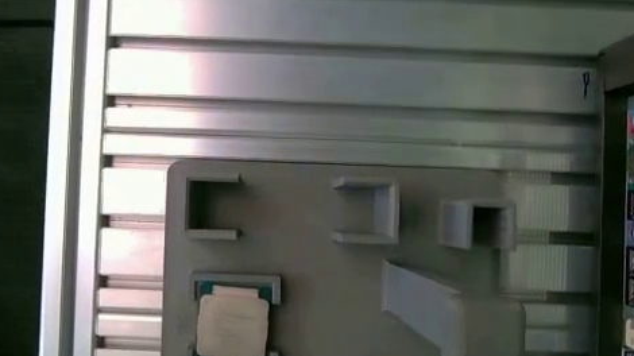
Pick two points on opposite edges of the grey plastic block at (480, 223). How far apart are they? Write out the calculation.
Real span ≈ 4.6 cm
Edges: (439, 223), (515, 223)
Span in pixels = 515 - 439 = 76 px
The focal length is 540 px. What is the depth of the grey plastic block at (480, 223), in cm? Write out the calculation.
Distance from the camera = focal length · real span / span in pixels = 540 · 4.6 / 76 = 32.7 cm
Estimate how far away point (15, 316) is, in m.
1.182
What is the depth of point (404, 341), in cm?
34.5
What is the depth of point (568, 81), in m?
0.356
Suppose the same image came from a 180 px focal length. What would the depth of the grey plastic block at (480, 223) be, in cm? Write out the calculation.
Distance from the camera = focal length · real span / span in pixels = 180 · 4.6 / 76 = 10.9 cm
